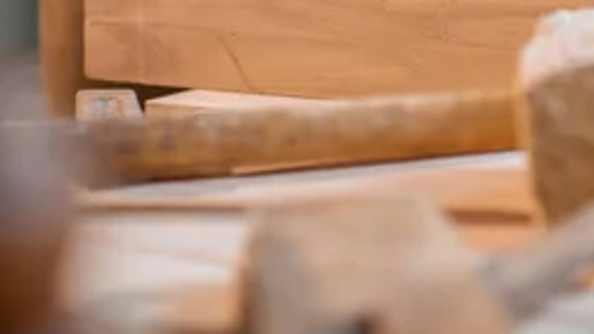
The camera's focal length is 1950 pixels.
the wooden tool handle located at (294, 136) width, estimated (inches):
1.1
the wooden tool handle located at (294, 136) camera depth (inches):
38.6
